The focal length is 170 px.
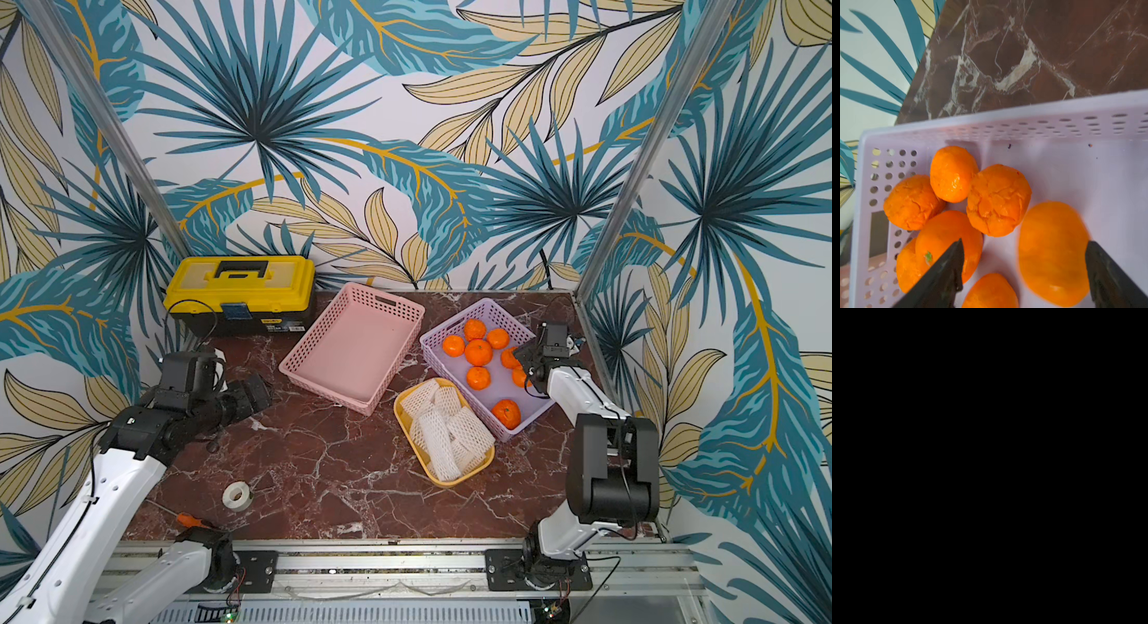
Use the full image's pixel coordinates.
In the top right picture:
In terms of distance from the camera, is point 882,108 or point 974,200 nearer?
point 974,200

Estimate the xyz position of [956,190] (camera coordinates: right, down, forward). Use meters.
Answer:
(-0.039, 0.038, 0.201)

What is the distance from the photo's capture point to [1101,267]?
0.070m

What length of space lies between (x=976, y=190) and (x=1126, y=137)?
0.137m

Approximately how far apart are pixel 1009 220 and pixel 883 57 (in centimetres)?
33.5

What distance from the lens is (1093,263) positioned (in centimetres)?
7.9

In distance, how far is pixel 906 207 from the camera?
219mm

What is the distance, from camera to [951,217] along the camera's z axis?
0.205 m

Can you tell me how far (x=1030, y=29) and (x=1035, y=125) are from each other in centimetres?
13.8

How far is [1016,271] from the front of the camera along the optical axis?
190mm

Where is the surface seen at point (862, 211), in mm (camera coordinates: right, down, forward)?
(-154, 64, 239)

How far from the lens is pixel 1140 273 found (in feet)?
0.400

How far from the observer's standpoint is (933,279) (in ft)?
0.242

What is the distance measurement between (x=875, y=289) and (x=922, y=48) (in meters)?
0.359

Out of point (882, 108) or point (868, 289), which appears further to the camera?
point (882, 108)

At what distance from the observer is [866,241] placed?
0.241 m

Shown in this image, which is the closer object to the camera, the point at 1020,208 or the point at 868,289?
the point at 1020,208
